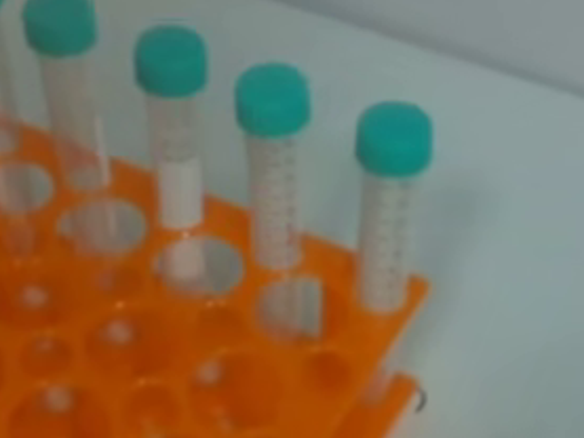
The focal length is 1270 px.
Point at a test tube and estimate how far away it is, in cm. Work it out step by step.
Pixel: (273, 91)
Edge pixels: (273, 64), (273, 327)
Apparent span = 327 − 64 = 263 px
True span ≈ 7.6 cm
Depth = focal length × true span / apparent span = 1270 × 7.6 / 263 = 36.7 cm
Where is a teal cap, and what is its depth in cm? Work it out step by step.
Pixel: (169, 55)
Edge pixels: (135, 61), (205, 61)
Apparent span = 205 − 135 = 70 px
True span ≈ 1.9 cm
Depth = focal length × true span / apparent span = 1270 × 1.9 / 70 = 34.5 cm
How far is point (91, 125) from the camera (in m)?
0.384
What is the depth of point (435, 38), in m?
0.554
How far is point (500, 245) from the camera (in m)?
0.478
